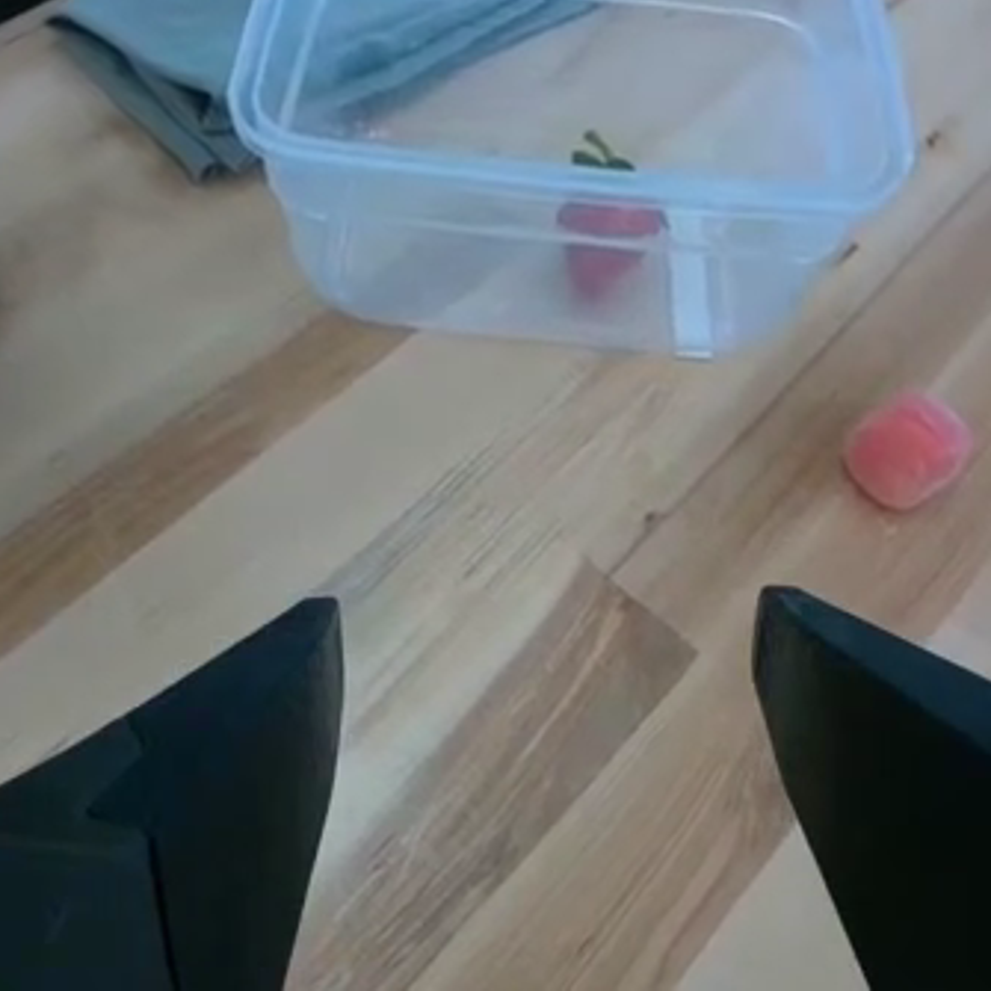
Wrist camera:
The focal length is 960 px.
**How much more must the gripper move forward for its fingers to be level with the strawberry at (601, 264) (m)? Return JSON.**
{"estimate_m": 0.169}

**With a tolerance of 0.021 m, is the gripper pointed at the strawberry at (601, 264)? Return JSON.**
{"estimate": false}

